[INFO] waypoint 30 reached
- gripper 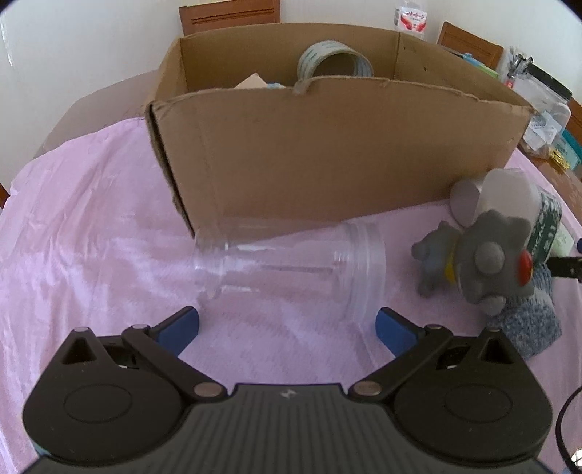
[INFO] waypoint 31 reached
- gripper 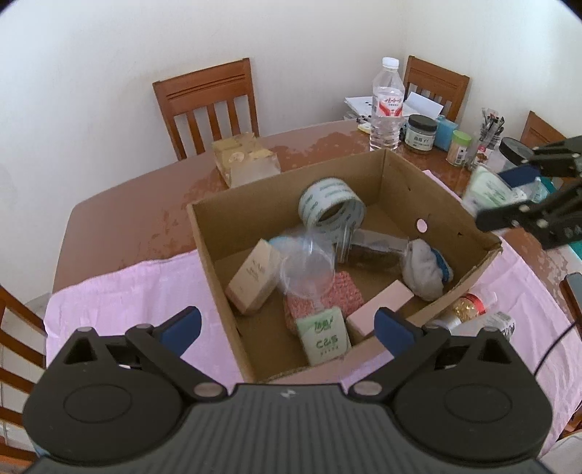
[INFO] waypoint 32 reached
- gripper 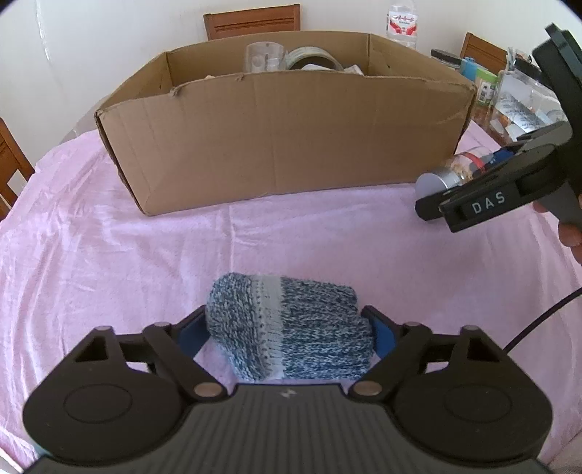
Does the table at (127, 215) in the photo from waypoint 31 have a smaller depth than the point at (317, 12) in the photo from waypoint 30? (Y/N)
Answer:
Y
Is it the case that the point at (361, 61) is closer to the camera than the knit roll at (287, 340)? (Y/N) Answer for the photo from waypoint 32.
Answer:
N
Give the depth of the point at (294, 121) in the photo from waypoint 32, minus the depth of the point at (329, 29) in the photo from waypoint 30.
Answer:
-0.079 metres
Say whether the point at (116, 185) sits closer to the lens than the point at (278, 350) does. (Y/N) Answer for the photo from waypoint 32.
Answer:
N
